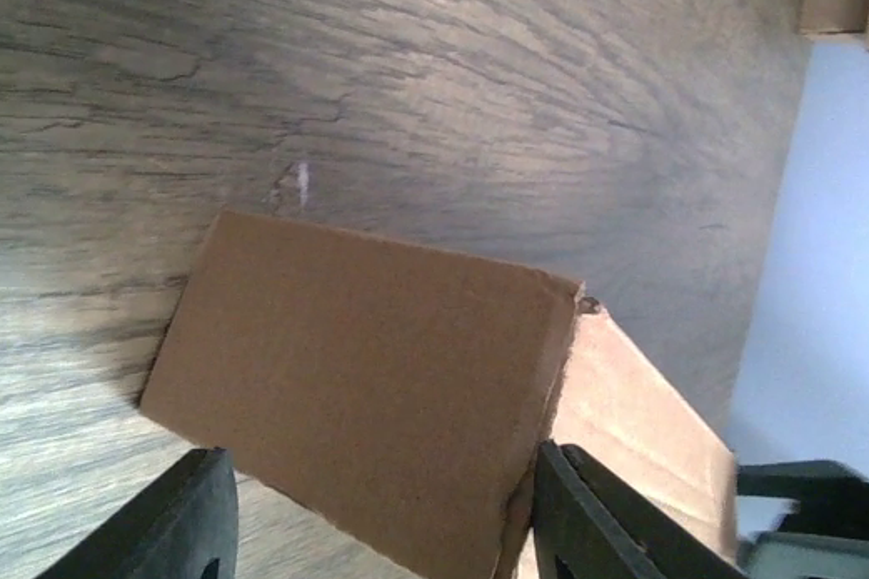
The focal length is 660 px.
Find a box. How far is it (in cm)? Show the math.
Position in the image: (382, 377)
Edge pixels: (376, 549), (543, 272)
Span in pixels = sqrt((543 - 376)**2 + (549 - 272)**2) = 323 px
Real span ~ 5.0 cm
Depth = focal length * real span / span in pixels = 660 * 5.0 / 323 = 10.2 cm
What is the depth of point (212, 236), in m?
0.154
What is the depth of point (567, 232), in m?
0.298
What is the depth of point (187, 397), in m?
0.138
